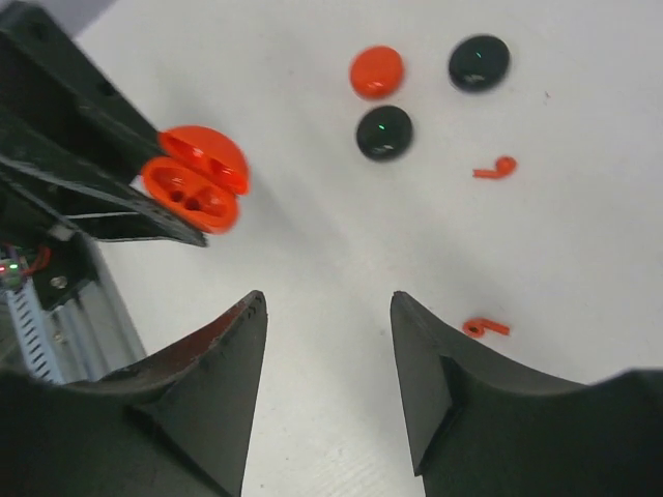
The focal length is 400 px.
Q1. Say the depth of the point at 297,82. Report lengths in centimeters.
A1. 39.9

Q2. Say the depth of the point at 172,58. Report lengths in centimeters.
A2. 46.3

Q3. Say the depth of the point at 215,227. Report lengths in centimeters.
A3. 19.4

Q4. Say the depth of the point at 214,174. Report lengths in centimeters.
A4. 19.2

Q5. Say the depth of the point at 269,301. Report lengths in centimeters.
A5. 34.8

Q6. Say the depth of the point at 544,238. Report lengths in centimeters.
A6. 29.5

